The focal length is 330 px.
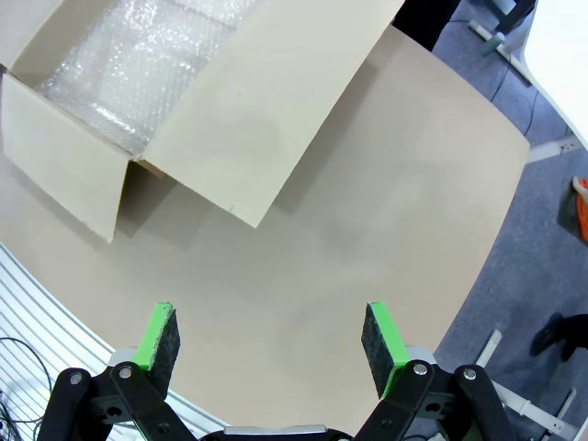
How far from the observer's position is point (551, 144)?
2.225 ft

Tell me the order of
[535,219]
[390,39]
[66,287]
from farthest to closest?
[535,219]
[390,39]
[66,287]

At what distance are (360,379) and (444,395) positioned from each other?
0.35m

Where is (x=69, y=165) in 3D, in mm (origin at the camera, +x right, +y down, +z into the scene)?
(-233, -63, 284)

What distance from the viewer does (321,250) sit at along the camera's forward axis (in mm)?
400

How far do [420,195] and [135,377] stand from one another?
40.6cm

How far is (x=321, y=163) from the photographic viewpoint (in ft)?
1.33

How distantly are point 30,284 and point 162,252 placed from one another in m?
0.22

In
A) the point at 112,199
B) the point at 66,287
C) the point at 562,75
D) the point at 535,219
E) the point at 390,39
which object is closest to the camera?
the point at 112,199

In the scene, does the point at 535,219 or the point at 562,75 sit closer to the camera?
the point at 562,75

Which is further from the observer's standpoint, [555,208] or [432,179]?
[555,208]

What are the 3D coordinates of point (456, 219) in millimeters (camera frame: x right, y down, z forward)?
(223, -11, 422)

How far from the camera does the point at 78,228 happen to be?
14.47 inches

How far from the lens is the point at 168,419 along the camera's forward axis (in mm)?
68

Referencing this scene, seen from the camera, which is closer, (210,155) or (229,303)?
(210,155)

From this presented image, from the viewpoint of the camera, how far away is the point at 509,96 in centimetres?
140.4

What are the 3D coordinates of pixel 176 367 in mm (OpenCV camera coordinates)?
(-149, 177, 376)

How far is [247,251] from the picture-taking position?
1.281ft

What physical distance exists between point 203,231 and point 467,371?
1.124 ft

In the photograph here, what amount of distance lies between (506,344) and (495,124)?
55.62 inches

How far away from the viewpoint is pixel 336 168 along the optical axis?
406 millimetres

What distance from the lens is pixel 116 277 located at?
0.37m

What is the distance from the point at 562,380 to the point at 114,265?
2.35m
